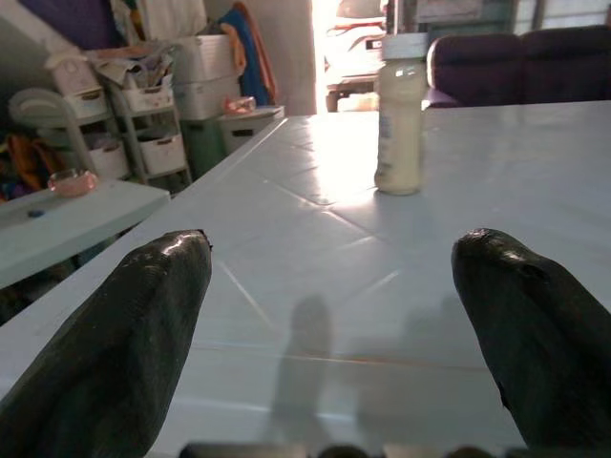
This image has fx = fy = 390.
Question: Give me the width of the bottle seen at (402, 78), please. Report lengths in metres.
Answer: roughly 0.039 metres

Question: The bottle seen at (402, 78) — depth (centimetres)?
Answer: Roughly 34.4 centimetres.

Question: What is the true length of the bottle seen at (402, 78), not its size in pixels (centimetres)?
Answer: around 14.3 centimetres

